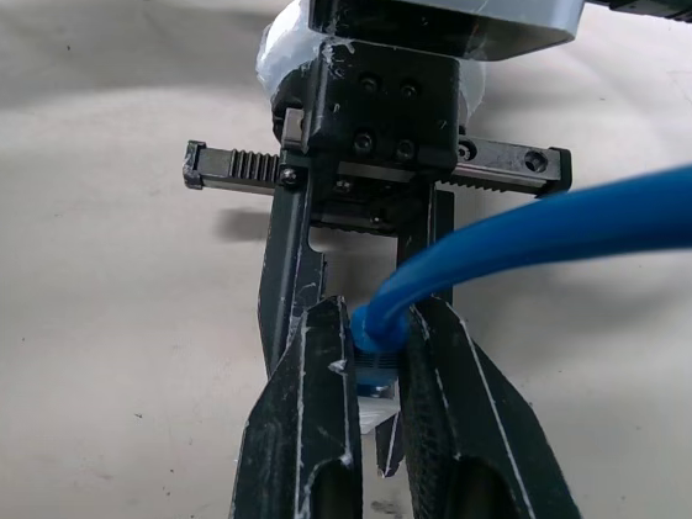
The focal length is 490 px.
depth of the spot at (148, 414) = 128 mm
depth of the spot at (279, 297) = 114 mm
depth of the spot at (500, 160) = 129 mm
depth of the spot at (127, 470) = 121 mm
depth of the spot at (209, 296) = 146 mm
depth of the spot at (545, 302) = 153 mm
